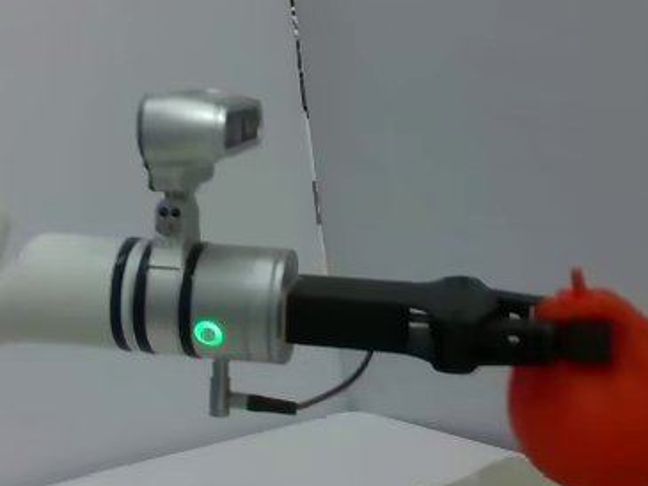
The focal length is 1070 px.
From the lens, the point at [615, 197] is about 743 millimeters away.
Comparing the orange seen at [611, 394] with the point at [371, 236], the object at greater depth is the point at [371, 236].
The point at [118, 293] has a depth from the camera of 518 millimeters.
Of the point at [435, 337] and the point at [412, 431], the camera is closer to the point at [435, 337].
Looking through the camera, the point at [112, 82] is about 921 millimeters away.
From the viewpoint of this photo, the point at [18, 176] is 878 millimeters away.
Straight-line distance, the point at [18, 176] to the orange seen at [611, 394]: 566 millimeters.
